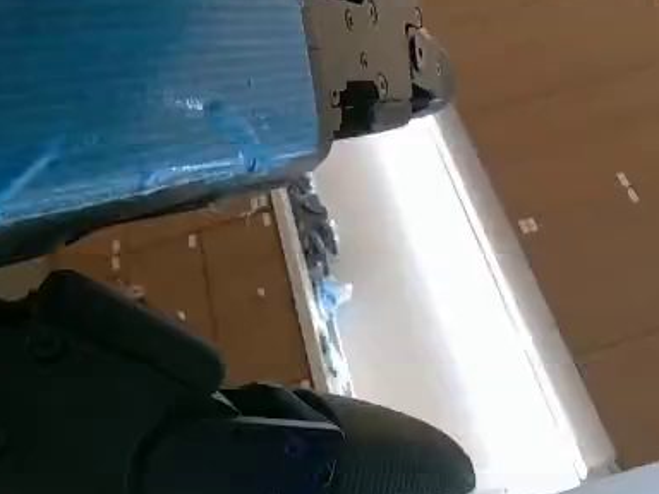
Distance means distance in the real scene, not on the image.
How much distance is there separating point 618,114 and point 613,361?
0.893 m

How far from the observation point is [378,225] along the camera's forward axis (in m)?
2.376

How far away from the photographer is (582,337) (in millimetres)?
1904

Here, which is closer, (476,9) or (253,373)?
(253,373)

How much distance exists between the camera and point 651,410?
1748 mm

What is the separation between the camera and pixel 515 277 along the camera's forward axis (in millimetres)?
2096

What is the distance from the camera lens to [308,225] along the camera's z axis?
233.1 centimetres

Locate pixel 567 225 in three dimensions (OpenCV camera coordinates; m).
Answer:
(0.742, -0.064, 2.105)

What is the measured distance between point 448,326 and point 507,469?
484 millimetres

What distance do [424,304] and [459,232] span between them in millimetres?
287

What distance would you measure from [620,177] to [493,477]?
102.8 centimetres

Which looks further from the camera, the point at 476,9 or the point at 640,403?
the point at 476,9

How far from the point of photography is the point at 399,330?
7.155 feet

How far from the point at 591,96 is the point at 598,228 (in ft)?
1.747

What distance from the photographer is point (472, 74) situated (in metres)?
2.505

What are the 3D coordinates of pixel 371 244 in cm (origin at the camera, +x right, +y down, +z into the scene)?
(14.6, -0.5, 234.4)

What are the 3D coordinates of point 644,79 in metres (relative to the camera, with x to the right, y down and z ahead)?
(1.076, -0.567, 2.337)

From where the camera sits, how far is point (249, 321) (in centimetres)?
201.3

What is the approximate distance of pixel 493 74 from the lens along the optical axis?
248.3 centimetres

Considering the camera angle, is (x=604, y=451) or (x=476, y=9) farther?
(x=476, y=9)

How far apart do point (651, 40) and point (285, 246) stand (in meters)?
1.491
